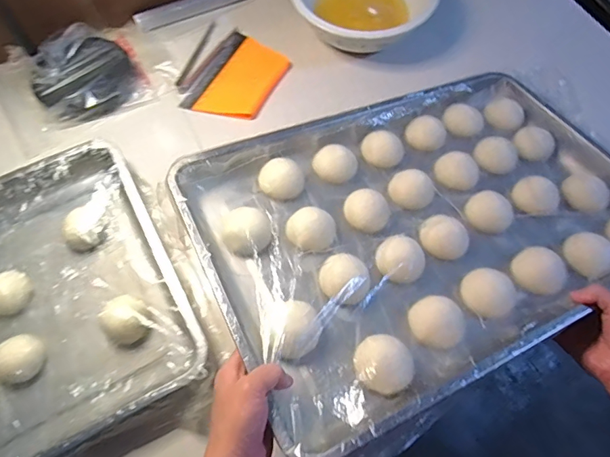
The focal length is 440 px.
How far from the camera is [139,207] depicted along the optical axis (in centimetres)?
63.2

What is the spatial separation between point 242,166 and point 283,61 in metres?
0.289

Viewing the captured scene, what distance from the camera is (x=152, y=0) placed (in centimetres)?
84.4

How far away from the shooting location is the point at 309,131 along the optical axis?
643 mm

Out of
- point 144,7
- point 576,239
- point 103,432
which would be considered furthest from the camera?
point 144,7

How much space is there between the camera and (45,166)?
0.667 metres

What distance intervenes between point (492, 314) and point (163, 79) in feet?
2.124

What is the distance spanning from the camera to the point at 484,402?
4.538 ft

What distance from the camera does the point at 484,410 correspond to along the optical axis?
1.379m

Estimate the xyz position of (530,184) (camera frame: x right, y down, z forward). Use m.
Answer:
(0.318, -0.062, 0.619)

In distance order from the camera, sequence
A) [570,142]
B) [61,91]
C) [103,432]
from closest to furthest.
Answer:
[103,432] → [570,142] → [61,91]

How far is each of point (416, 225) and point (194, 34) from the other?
560mm

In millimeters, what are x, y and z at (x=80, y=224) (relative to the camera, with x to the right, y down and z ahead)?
(-314, -6, 629)

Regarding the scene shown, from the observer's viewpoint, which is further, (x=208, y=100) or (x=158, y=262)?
(x=208, y=100)

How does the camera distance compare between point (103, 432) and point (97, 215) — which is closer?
point (103, 432)

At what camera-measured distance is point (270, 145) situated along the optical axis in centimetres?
61.4

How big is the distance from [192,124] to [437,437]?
3.881 ft

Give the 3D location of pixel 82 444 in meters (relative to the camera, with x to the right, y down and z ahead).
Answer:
(-0.251, 0.244, 0.510)

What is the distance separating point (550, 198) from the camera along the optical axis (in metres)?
0.616

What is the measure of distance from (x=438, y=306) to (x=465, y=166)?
0.784 feet

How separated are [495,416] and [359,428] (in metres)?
1.160

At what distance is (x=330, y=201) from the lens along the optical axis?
0.621 meters
